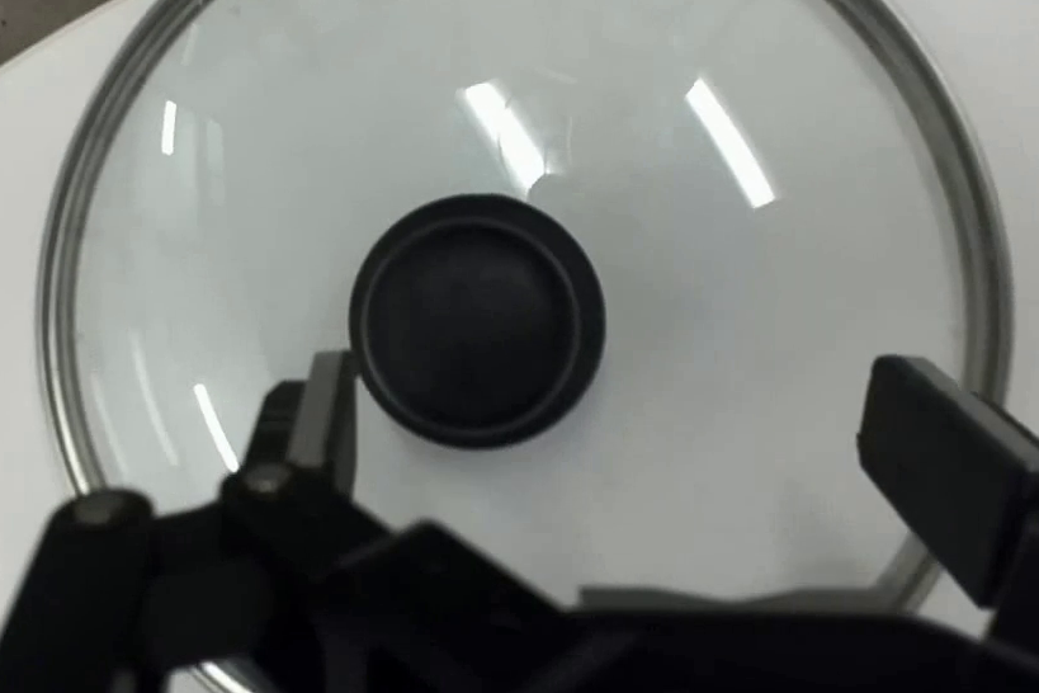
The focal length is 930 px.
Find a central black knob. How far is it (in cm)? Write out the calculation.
Pixel: (477, 300)
Edges: (350, 321), (604, 321)
Span in the image = 604 - 350 = 254 px
Real span ≈ 5.8 cm
Distance from the camera = focal length · real span / span in the image = 930 · 5.8 / 254 = 21.2 cm
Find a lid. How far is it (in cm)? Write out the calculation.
Pixel: (523, 141)
Edges: (88, 112), (1009, 318)
Span in the image = √((1009 - 88)² + (318 - 112)²) = 944 px
Real span ≈ 24.3 cm
Distance from the camera = focal length · real span / span in the image = 930 · 24.3 / 944 = 23.9 cm
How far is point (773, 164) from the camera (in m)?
0.237
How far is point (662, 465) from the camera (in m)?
0.241
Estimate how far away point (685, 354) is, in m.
0.241
